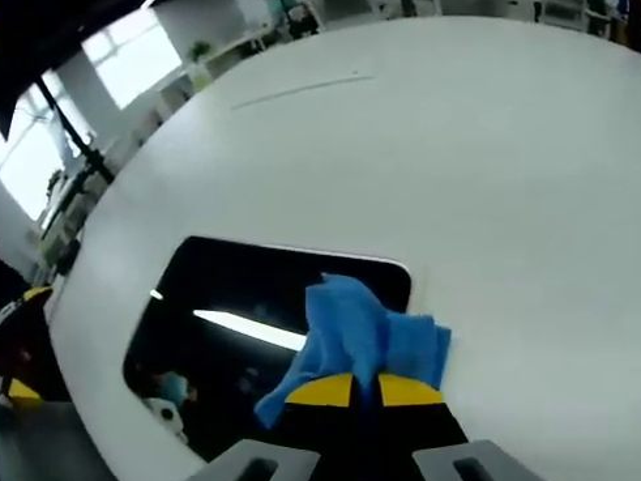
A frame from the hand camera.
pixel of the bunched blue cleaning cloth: (x=360, y=335)
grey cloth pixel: not in the image
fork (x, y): fork not visible
